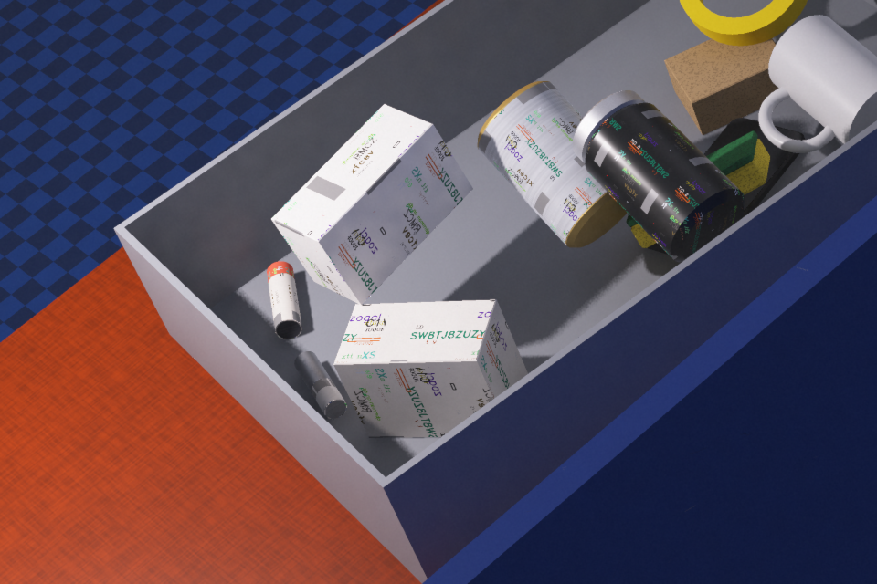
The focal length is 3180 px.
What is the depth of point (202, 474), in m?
2.398
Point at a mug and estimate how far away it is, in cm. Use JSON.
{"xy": [821, 83], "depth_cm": 239.1}
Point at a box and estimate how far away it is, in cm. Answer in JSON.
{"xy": [373, 203], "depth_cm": 232.3}
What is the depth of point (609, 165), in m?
2.274
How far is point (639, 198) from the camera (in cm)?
225.9
